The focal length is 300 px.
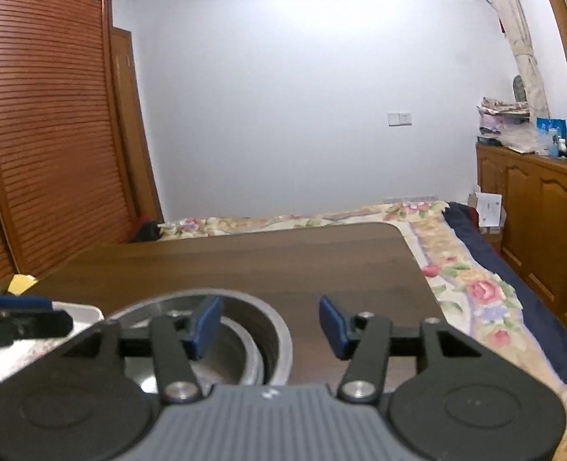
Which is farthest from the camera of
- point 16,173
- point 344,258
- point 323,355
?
point 16,173

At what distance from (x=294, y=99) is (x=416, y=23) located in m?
1.093

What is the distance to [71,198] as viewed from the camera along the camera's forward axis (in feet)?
3.222

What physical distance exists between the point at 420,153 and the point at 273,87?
1.139 meters

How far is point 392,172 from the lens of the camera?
2025 mm

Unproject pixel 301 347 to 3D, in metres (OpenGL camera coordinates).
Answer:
(0.016, -0.102, -0.250)

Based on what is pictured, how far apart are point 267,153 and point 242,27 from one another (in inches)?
39.70

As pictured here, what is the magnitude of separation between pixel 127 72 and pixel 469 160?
270.5 centimetres

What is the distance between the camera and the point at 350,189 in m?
2.126

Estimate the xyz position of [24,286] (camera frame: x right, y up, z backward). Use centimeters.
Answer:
(-73.7, -16.2, -61.5)

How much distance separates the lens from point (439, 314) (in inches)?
10.00

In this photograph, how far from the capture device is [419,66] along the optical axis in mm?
1728

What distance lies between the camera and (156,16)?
6.277ft

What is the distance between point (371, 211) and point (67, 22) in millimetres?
1672

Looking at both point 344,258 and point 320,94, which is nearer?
point 344,258

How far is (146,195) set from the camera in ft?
7.337

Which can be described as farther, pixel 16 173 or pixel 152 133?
pixel 152 133

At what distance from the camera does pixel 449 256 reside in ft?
2.875

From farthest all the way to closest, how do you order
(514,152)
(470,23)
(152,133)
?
(152,133) > (470,23) > (514,152)

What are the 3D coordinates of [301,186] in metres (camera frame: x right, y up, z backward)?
(0.133, 0.322, -2.186)

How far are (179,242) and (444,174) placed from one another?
1989mm

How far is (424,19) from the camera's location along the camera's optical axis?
5.215 feet

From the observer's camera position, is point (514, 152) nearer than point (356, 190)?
Yes
